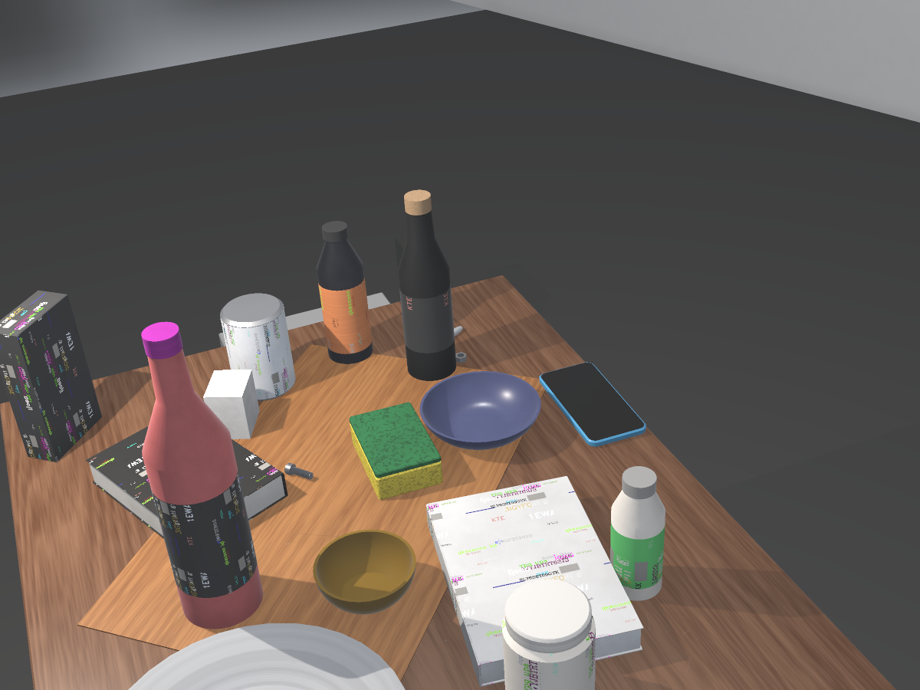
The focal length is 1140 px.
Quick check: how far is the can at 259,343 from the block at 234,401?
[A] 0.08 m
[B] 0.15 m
[A] 0.08 m
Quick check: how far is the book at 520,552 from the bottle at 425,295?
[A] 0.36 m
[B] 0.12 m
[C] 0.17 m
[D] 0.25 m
[A] 0.36 m
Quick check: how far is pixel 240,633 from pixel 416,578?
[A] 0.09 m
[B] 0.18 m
[B] 0.18 m
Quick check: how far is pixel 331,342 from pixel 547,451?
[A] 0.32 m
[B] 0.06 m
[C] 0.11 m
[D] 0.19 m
[A] 0.32 m
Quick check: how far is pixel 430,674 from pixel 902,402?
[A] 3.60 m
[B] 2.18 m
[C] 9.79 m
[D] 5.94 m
[B] 2.18 m
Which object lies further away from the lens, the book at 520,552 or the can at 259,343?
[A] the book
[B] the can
[B] the can
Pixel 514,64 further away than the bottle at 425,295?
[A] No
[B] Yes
[B] Yes
